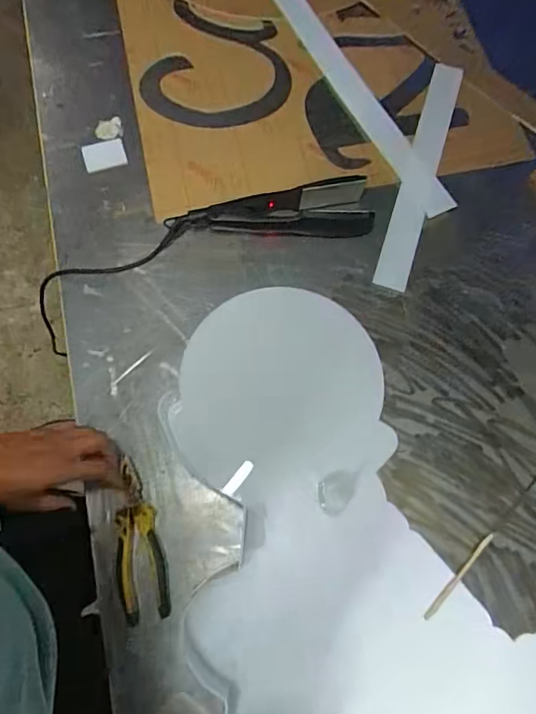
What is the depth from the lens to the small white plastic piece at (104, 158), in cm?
77.0
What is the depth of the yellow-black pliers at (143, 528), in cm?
58.4
